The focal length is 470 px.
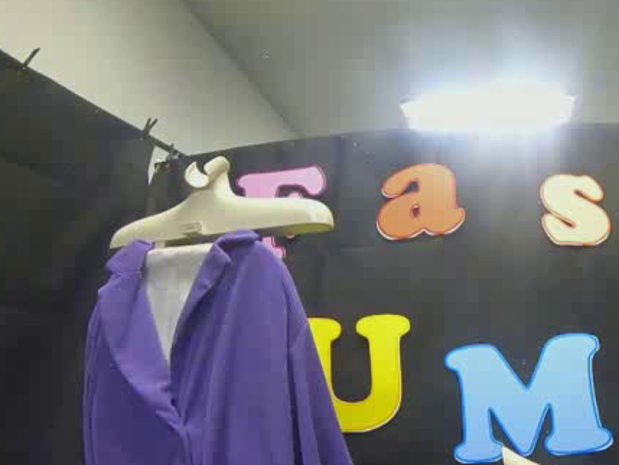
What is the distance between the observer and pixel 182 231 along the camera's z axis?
695 mm

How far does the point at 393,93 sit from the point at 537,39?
122.2 centimetres

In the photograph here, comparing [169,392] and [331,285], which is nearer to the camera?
[169,392]

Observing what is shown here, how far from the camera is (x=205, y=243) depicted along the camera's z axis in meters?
0.675

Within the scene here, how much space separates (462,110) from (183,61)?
2.024 metres

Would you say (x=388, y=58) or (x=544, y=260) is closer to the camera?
(x=544, y=260)

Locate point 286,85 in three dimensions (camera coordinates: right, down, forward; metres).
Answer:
(-0.284, -1.307, 3.652)

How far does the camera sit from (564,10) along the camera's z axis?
7.586ft

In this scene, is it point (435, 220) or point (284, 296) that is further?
point (435, 220)

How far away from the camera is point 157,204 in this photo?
1594mm

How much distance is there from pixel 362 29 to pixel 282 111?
128.2cm

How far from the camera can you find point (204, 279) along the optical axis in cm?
58.9

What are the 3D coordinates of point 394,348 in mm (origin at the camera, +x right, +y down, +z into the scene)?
(187, 302, 1039)

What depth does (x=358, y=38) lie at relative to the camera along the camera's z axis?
118.01 inches

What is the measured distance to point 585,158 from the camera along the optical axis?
3.644ft

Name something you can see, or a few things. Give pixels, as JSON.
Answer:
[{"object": "hanger", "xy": [224, 213]}]

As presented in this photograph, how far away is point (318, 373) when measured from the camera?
54.3 cm

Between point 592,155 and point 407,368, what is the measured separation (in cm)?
81.8
